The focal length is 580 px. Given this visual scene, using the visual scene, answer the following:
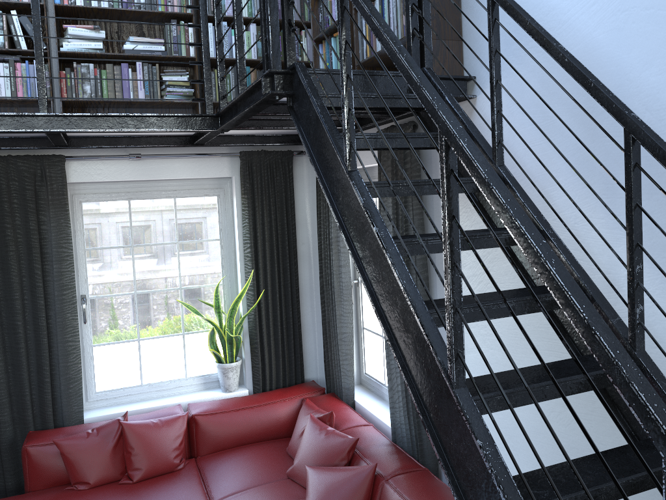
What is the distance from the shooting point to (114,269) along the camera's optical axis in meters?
4.13

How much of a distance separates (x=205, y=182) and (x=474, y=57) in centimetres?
241

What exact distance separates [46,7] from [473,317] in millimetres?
3381

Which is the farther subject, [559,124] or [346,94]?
[559,124]

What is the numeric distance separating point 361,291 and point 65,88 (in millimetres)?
2379

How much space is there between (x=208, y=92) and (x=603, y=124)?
7.02 feet

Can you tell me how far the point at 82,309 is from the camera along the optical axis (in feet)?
13.1

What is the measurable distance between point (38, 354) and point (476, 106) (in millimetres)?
3104

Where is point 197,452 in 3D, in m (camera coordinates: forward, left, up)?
(3.86, 0.91, -1.51)

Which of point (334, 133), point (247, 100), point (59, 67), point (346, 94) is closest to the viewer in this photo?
point (346, 94)

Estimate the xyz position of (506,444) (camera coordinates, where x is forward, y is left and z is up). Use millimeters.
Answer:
(1169, -352, -442)

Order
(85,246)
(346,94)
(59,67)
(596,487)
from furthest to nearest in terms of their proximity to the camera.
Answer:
(85,246) > (59,67) > (346,94) > (596,487)

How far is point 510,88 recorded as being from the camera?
235 cm

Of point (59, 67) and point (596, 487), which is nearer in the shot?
point (596, 487)

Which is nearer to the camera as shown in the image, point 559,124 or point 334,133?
point 334,133

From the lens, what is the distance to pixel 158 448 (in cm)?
353

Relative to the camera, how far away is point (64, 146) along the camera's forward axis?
3.78 m

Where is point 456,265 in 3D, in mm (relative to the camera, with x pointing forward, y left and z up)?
(1289, -277, -87)

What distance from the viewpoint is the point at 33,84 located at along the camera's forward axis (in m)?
3.54

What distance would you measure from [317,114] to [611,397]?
128cm

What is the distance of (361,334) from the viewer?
13.9 feet

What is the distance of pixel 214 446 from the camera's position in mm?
3857

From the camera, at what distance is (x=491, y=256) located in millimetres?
2543
